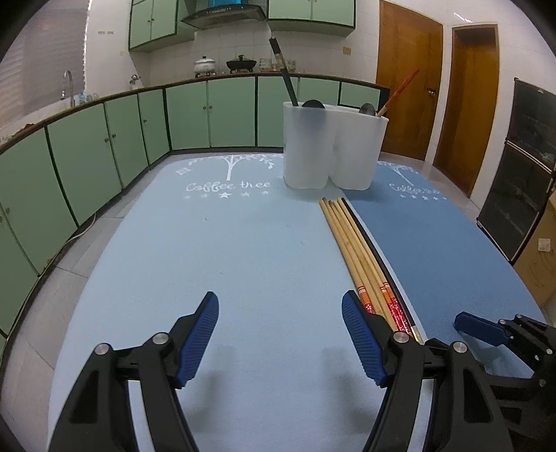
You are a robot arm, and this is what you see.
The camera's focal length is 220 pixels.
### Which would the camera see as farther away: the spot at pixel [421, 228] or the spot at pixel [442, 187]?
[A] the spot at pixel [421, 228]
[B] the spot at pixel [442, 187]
B

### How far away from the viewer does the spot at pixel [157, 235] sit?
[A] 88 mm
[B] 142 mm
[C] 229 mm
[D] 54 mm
C

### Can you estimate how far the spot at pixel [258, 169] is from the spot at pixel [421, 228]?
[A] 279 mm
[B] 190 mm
A

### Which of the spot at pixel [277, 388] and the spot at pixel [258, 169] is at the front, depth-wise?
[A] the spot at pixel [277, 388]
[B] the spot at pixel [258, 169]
A

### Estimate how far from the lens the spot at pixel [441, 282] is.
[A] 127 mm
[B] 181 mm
B

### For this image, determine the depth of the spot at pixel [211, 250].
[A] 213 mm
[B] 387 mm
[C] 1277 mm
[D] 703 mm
A

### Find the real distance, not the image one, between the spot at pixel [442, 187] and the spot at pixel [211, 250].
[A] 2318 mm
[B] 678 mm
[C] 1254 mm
A

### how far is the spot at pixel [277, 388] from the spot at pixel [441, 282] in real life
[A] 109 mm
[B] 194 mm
B

